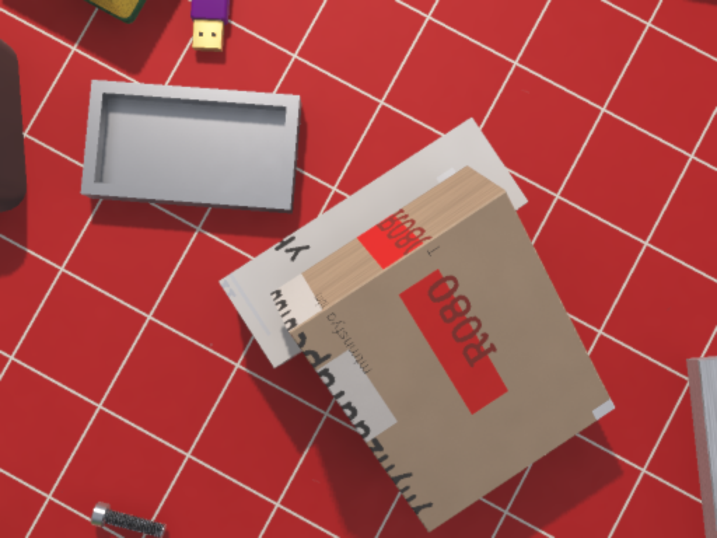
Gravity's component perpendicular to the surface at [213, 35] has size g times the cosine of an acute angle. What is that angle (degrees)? roughly 2°
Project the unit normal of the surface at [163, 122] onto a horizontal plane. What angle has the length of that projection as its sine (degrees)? roughly 0°
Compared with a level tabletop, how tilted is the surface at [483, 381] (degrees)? roughly 29°
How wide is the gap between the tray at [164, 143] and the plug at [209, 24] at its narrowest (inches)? roughly 0.7 inches
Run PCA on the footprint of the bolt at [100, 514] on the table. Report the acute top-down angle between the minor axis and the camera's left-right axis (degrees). roughly 76°
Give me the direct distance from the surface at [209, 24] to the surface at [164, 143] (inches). roughly 2.1 inches
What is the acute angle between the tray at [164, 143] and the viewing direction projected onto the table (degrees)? roughly 86°
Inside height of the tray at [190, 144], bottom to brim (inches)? roughly 0.3 inches
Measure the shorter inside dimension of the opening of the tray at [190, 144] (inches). roughly 1.4 inches
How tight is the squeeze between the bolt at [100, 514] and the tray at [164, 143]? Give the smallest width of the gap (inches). roughly 4.8 inches
